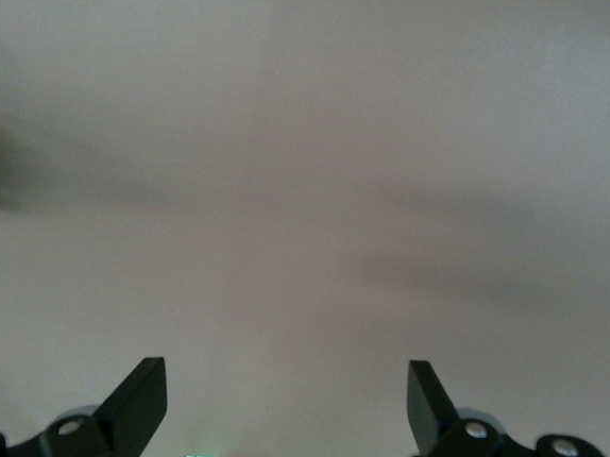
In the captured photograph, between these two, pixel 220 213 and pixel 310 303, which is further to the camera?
pixel 310 303

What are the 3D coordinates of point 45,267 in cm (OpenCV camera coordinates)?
(-33.9, 5.0, 54.4)

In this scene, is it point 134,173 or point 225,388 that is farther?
point 225,388

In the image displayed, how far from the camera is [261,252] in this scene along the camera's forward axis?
20.30 inches

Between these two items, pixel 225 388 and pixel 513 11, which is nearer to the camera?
pixel 513 11

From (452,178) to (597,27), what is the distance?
0.207 metres

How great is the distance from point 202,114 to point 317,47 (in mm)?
146

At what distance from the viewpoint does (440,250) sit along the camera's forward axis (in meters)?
0.499

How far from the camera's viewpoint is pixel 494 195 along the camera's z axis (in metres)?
0.471

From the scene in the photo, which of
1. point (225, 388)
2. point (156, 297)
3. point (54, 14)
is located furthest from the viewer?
point (225, 388)

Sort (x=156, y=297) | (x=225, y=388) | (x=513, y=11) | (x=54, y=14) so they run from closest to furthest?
1. (x=513, y=11)
2. (x=54, y=14)
3. (x=156, y=297)
4. (x=225, y=388)

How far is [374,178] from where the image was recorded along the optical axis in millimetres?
474

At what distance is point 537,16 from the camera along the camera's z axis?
15.93 inches

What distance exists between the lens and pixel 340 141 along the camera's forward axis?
462mm

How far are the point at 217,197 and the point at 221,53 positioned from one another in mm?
161

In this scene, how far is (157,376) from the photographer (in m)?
0.147

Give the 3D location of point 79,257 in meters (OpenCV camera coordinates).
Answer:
(-0.290, 0.037, 0.536)

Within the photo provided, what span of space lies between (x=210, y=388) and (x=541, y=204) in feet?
1.645

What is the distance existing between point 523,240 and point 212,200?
0.379 metres

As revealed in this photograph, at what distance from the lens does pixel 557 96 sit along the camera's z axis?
430 millimetres

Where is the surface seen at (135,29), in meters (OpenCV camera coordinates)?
(-0.180, -0.212, 0.436)

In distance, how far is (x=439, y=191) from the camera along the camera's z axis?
1.556 ft

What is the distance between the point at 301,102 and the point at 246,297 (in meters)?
0.255
